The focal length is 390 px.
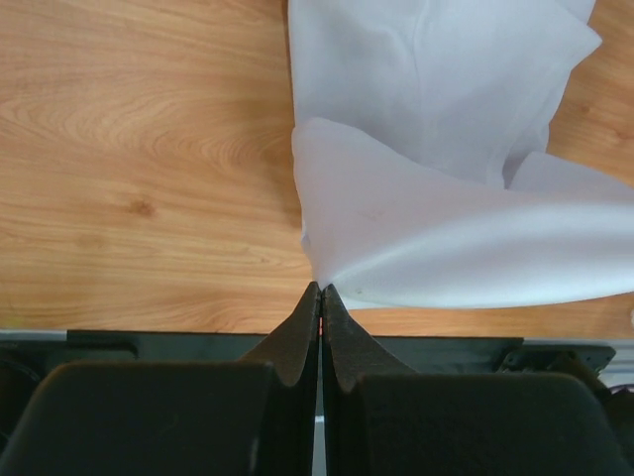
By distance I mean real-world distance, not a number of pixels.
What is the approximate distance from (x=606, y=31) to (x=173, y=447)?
39.9cm

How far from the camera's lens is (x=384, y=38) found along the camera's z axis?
24.8 centimetres

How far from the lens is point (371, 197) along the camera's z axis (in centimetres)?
17.6

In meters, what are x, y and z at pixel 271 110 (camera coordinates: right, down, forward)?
(-0.036, -0.089, 0.265)

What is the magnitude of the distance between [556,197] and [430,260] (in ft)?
0.248

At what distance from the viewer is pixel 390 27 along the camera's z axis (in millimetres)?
246

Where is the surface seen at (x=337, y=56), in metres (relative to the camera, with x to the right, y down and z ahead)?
(0.009, -0.120, 0.251)

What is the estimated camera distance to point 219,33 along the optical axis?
234 millimetres

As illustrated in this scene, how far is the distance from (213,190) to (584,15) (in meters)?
0.300

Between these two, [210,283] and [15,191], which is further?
[210,283]

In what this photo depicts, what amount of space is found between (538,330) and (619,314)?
0.128 m

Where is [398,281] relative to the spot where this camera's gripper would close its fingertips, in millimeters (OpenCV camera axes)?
(32, -4, 11)

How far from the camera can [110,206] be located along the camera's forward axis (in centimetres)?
26.9

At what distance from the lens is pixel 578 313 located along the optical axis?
48.1 cm

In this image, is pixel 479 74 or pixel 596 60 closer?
pixel 479 74

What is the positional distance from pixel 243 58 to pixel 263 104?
31 mm

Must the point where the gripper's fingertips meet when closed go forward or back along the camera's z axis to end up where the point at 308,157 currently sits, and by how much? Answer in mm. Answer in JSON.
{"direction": "forward", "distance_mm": 70}

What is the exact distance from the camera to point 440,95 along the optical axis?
28.0 cm

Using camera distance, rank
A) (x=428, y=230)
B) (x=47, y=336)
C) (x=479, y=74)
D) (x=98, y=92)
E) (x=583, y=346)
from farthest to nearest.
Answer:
(x=583, y=346)
(x=47, y=336)
(x=479, y=74)
(x=98, y=92)
(x=428, y=230)

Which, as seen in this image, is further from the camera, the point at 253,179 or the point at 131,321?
the point at 131,321

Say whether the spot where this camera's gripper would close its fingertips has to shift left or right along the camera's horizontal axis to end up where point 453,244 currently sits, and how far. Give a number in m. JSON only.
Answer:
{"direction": "right", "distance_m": 0.056}

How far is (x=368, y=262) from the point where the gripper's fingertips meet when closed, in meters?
0.022

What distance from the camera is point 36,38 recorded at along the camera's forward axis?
21.3 cm

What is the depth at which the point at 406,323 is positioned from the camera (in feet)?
1.338

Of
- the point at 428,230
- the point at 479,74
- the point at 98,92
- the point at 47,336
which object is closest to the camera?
the point at 428,230

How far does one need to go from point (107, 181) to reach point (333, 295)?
0.685ft

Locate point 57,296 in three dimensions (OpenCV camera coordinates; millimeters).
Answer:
(-203, 42, 292)
